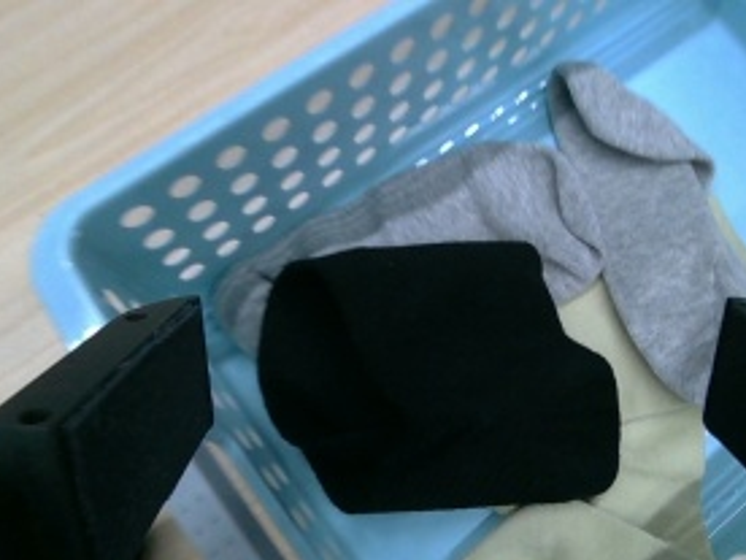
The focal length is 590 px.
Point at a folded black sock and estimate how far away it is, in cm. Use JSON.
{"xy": [436, 369], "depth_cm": 17.5}
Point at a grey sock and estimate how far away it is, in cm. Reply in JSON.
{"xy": [636, 228], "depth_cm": 22.8}
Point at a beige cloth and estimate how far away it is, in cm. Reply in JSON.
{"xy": [579, 555], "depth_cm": 20.4}
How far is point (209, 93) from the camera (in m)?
0.244
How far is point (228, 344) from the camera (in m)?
0.219
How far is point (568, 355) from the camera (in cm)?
20.5
